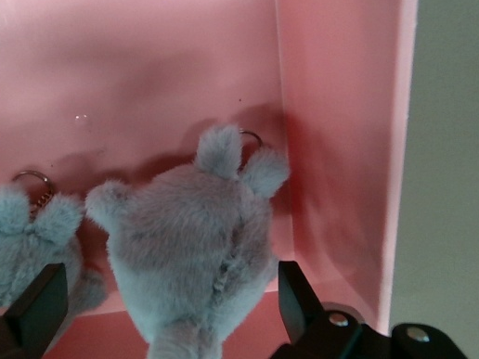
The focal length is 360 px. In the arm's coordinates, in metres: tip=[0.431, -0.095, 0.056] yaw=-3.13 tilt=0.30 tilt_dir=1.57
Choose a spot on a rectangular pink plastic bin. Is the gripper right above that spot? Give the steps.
Rectangular pink plastic bin: at (73, 45)
Where the gripper would land: (172, 268)
Offset right in the picture ≈ -0.051 m
Offset up in the picture ≈ 0.090 m
Picture right, in the arm's axes = (cos(yaw), sin(yaw)) = (cos(-3.13), sin(-3.13)) = (-1.000, -0.012)
Picture up, in the arm's axes = (-sin(yaw), cos(yaw)) = (0.012, -1.000)
Move = offset right · picture right + offset up · picture up = -0.051 · (-1.000, -0.012) + 0.090 · (0.012, -1.000) = (0.052, -0.089) m
New position = tip + move = (0.431, -0.095) + (0.052, -0.089) = (0.483, -0.184) m
Length of the move = √(0.052² + (-0.089)²) = 0.103 m
Lined up (within 0.02 m)? 0.103 ≥ 0.02, so no
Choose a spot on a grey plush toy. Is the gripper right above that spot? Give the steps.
Grey plush toy: at (192, 261)
Where the gripper would land: (172, 268)
Offset right in the picture ≈ 0.009 m
Offset up in the picture ≈ 0.009 m
Picture right, in the arm's axes = (cos(yaw), sin(yaw)) = (cos(-3.13), sin(-3.13)) = (-1.000, -0.012)
Picture up, in the arm's axes = (-sin(yaw), cos(yaw)) = (0.012, -1.000)
Move = offset right · picture right + offset up · picture up = 0.009 · (-1.000, -0.012) + 0.009 · (0.012, -1.000) = (-0.009, -0.009) m
New position = tip + move = (0.431, -0.095) + (-0.009, -0.009) = (0.422, -0.104) m
Length of the move = √((-0.009)² + (-0.009)²) = 0.013 m
Lined up (within 0.02 m)? 0.013 < 0.02, so yes
